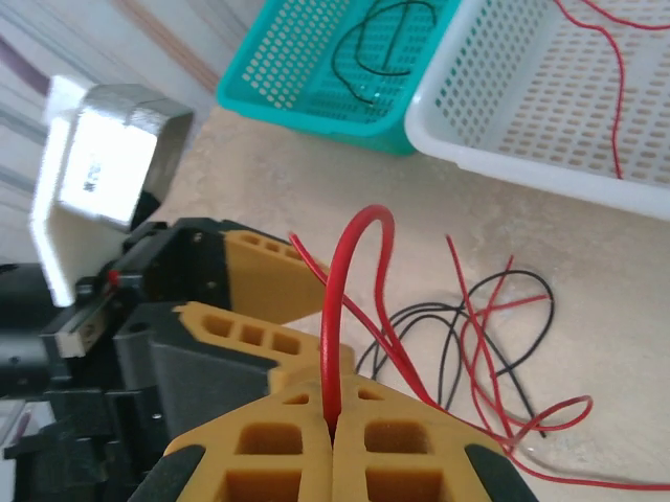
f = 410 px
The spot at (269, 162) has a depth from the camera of 56.1 cm.
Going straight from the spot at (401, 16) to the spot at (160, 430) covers 55.1 cm.
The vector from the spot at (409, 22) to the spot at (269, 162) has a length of 25.2 cm.
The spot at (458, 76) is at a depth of 35.6 cm.
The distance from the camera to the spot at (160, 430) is 13.3 cm.
